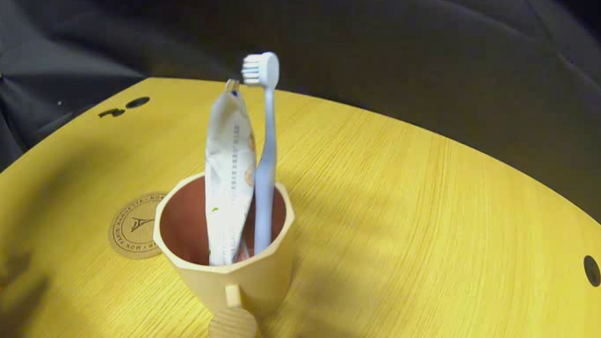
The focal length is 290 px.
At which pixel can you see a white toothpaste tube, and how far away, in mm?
[228, 175], 143 mm

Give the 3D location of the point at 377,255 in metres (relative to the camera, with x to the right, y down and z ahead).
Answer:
(0.068, 0.079, 0.225)

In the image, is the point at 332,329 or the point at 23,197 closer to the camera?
the point at 332,329

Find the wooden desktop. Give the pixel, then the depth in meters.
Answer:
(431,254), 0.226 meters

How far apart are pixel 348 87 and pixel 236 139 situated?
314 millimetres

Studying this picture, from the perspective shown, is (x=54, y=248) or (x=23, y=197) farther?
(x=23, y=197)

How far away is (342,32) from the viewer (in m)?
0.33

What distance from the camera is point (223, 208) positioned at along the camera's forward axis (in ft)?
0.47

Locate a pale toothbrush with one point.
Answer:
(264, 157)

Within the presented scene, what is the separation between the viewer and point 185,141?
369mm

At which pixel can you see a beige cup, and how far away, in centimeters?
[234,276], 12.0 centimeters

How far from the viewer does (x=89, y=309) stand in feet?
0.54

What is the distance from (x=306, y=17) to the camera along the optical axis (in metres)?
0.33

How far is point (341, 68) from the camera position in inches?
15.08

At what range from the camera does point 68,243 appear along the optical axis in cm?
22.2

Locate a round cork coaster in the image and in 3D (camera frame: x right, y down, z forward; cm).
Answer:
(134,225), at (-16.7, 6.0, 24.6)

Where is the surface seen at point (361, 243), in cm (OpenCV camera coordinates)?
(5.5, 7.1, 23.5)

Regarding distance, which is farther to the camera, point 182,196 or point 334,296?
point 334,296

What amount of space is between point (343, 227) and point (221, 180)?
14.2 centimetres

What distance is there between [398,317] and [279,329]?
9.2 centimetres

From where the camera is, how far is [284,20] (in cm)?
34.8

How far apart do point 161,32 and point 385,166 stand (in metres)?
0.49
